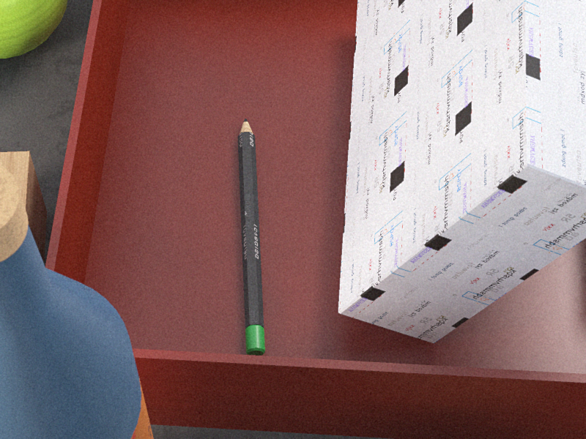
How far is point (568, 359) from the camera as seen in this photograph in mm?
775

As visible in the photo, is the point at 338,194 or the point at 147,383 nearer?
the point at 147,383

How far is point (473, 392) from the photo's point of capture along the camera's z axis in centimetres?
70.5

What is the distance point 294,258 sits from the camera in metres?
0.81

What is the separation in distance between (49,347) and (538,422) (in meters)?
0.29

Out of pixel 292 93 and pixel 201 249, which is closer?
pixel 201 249

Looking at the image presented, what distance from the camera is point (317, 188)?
0.83 meters

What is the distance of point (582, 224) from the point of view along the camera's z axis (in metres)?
0.67

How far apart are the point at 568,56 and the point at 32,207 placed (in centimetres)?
28.5

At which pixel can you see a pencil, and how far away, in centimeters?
(250, 242), 80.4 centimeters

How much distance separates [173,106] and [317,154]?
0.09 metres

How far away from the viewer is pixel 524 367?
2.535 ft

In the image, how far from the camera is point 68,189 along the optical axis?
29.48 inches

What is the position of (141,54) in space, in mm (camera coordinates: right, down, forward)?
(-88, -96, 882)

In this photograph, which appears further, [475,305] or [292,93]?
[292,93]

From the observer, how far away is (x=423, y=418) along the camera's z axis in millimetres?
734

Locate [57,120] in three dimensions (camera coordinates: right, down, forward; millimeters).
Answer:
(-133, -56, 862)

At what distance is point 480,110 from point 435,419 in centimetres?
15.4
